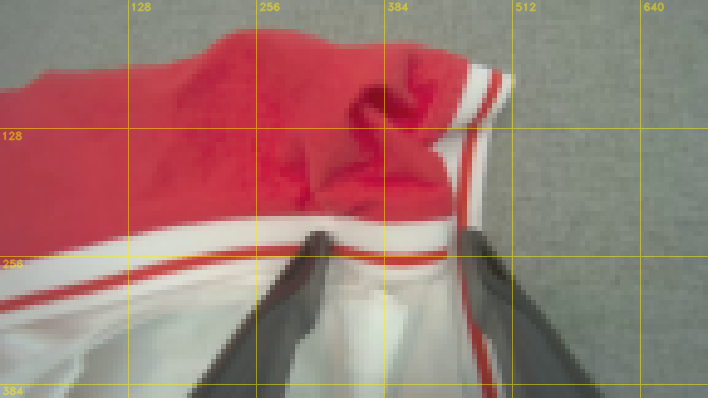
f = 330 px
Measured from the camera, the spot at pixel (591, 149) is 3.7 inches away.
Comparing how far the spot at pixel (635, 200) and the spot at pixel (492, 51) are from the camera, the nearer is the spot at pixel (635, 200).
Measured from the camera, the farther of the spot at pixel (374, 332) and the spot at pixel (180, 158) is the spot at pixel (180, 158).
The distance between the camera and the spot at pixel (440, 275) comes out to 3.7 inches.
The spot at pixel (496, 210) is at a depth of 3.8 inches.
